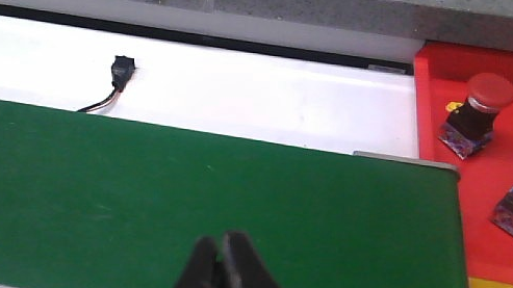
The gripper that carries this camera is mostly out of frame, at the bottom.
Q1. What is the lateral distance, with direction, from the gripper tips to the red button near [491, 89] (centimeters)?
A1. right by 22 cm

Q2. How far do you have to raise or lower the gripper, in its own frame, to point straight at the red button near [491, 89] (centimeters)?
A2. down by 4 cm

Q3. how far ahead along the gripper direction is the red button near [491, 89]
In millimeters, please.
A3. 311 mm

